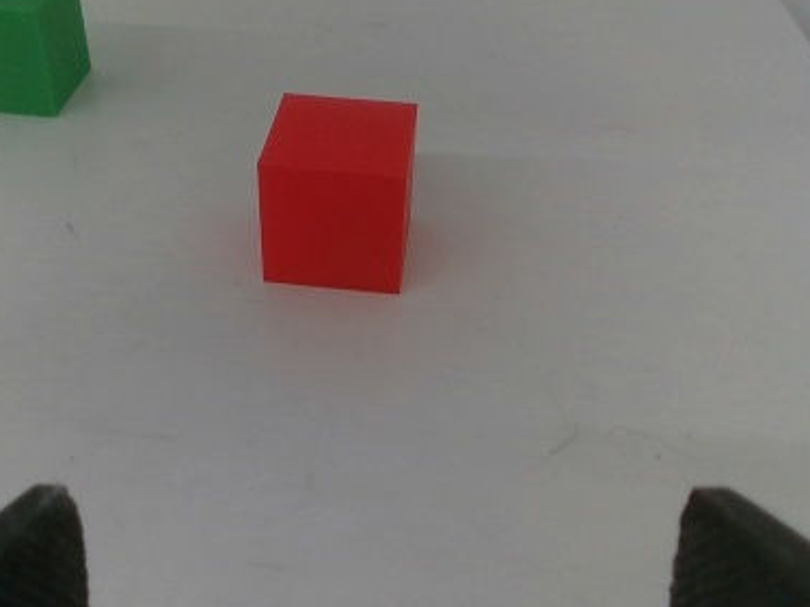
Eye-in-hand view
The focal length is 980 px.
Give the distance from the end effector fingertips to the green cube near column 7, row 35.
14.5 inches
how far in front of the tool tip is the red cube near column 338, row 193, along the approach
8.6 inches
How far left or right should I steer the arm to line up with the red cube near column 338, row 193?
left by 0.2 inches
